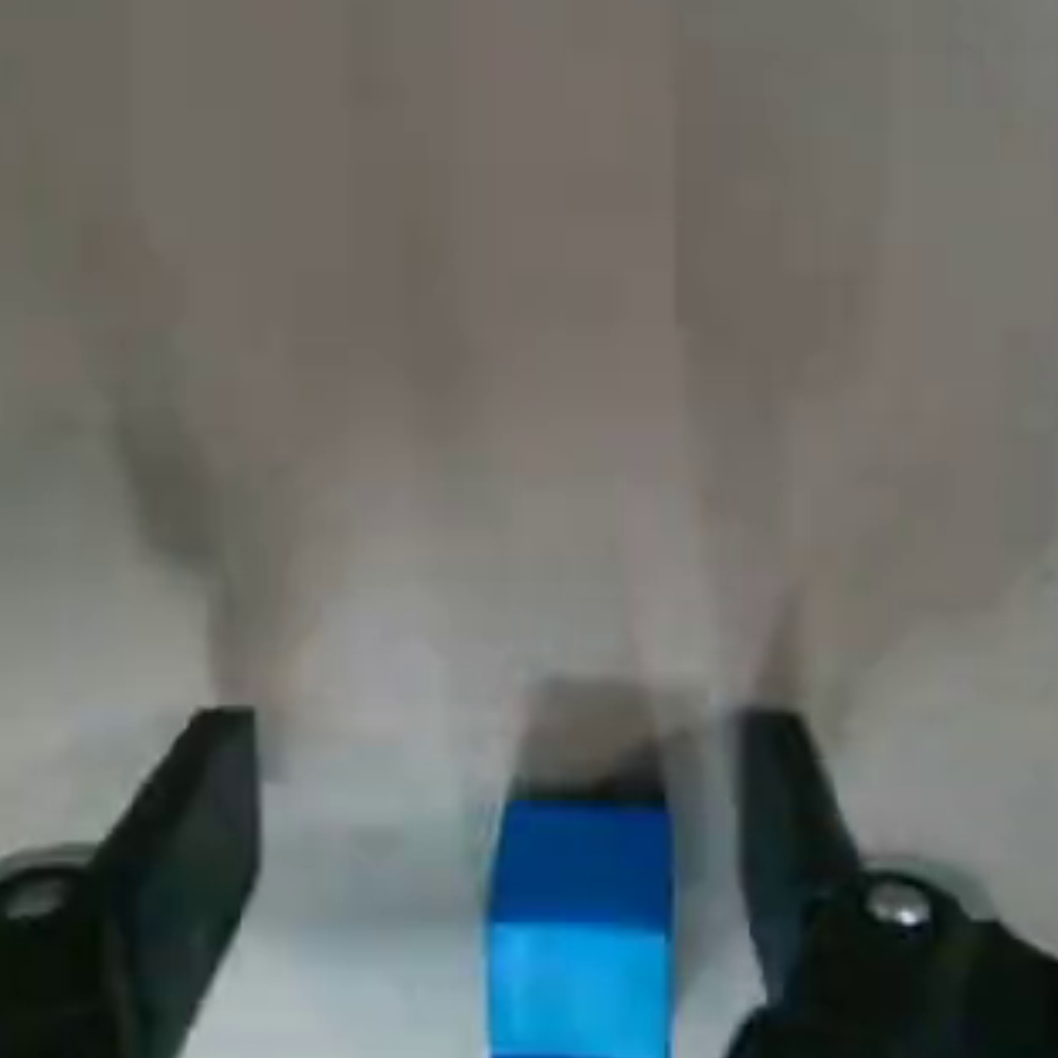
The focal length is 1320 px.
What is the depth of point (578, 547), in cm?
14.5
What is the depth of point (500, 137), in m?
0.131
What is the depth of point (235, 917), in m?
0.138
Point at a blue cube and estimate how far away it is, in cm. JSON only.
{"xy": [581, 954], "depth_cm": 13.7}
